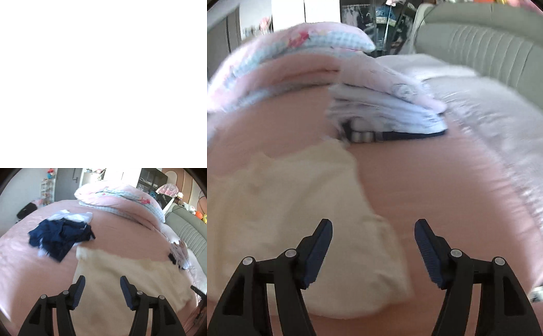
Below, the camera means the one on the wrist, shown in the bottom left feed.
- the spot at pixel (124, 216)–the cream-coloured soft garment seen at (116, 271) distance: 59 centimeters.
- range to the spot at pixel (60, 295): 7 centimeters.
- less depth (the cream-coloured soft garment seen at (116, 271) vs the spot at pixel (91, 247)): The cream-coloured soft garment seen at (116, 271).
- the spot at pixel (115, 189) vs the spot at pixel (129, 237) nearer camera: The spot at pixel (129, 237).
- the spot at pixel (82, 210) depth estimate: 53 centimeters.
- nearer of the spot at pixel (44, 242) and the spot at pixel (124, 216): The spot at pixel (44, 242).
